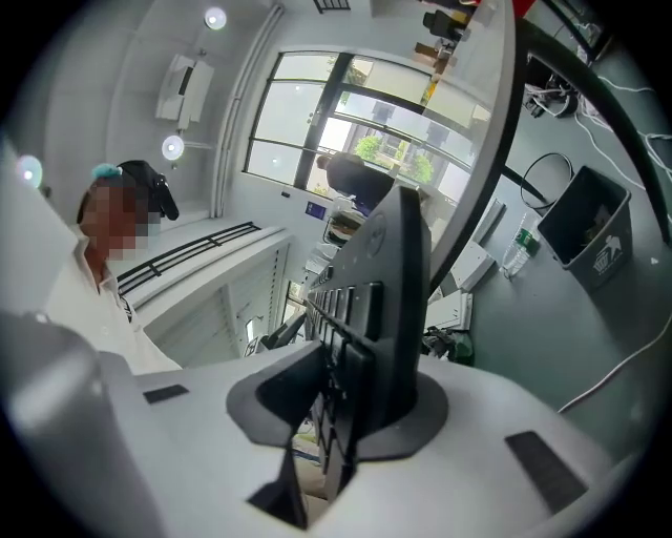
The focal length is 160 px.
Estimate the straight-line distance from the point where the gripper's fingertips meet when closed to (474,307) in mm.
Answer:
787

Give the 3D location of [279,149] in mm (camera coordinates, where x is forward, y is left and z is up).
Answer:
(2867, 1256, 2484)

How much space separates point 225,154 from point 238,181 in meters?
0.730

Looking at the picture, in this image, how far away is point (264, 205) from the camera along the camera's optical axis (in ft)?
10.767

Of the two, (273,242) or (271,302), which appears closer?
(273,242)

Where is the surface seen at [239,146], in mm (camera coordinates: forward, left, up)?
(2710, 2187, 2638)

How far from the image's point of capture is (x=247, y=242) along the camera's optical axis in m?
2.634

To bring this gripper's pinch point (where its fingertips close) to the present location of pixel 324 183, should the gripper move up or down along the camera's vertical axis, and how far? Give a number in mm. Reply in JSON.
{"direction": "up", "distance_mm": 1738}

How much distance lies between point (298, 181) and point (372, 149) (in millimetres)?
1641

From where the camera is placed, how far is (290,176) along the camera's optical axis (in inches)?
121.52

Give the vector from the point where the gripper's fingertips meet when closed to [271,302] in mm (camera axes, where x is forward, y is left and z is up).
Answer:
(4014, 1831, -975)

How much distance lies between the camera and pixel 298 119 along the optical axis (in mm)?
2554

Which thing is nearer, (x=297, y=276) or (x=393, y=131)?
(x=393, y=131)

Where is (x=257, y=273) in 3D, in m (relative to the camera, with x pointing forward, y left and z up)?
(3.304, 1.787, -0.197)

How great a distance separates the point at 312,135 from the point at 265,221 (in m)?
2.154

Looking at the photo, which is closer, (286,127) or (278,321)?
(286,127)

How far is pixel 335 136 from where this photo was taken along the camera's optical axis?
268.8cm

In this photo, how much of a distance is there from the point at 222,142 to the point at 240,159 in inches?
25.97

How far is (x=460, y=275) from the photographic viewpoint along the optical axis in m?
0.683

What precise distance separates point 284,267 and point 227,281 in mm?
1596

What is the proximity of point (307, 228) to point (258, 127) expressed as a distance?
265.9cm

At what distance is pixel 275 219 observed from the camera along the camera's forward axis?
3.389 meters

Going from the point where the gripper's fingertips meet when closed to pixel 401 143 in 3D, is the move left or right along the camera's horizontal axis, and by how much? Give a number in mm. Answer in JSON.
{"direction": "right", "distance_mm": 1210}

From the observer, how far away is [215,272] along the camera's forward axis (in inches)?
76.16

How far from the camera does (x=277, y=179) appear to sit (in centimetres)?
313.8
